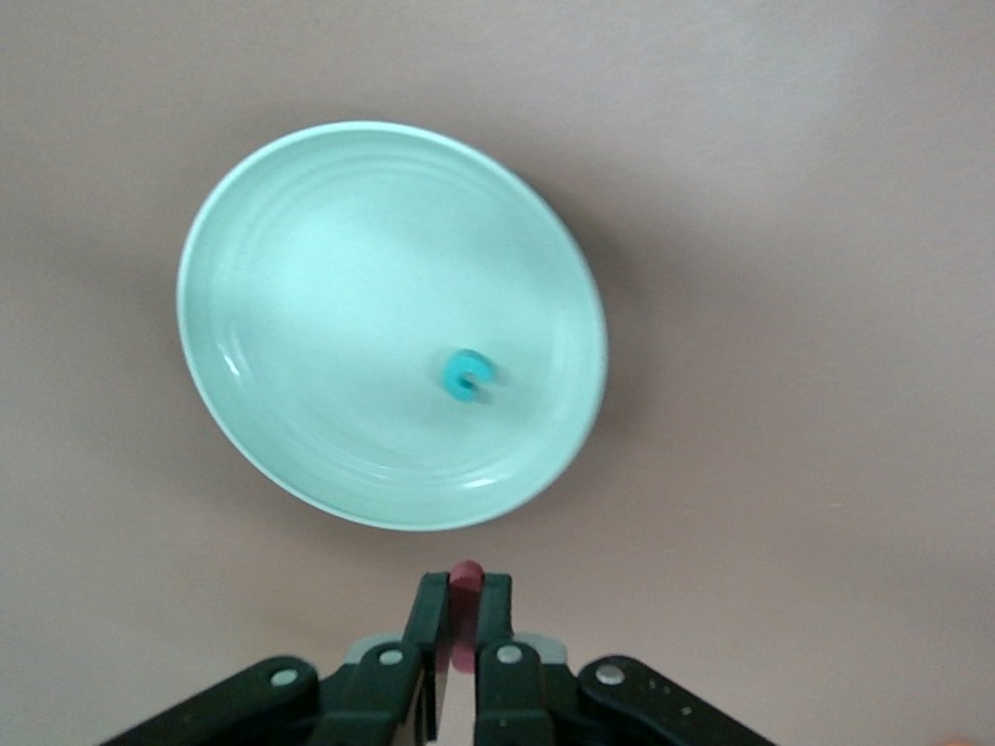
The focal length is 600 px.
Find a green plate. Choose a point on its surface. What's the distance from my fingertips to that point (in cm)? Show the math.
Where the fingertips would meet: at (464, 607), depth ≈ 16.4 cm
Green plate: at (389, 306), depth ≈ 28.6 cm
Ahead = object depth - fingertip depth = 28.6 - 16.4 = 12.2 cm
Right of the fingertips ≈ -4.3 cm
Down from the fingertips ≈ -9.7 cm
Straight-line distance = √(ahead² + right² + down²) = √(12.2² + (-4.3)² + (-9.7)²) = 16.2 cm
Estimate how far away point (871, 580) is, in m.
0.326
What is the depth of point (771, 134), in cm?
24.5
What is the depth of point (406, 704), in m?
0.101
